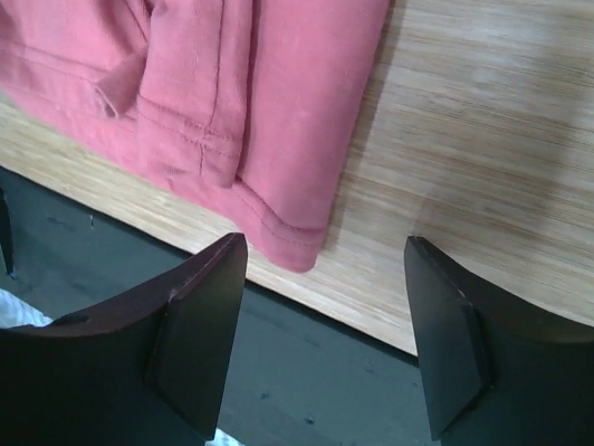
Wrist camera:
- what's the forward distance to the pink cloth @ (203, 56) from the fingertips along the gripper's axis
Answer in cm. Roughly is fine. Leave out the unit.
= 5
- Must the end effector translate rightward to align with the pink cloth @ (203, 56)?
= no
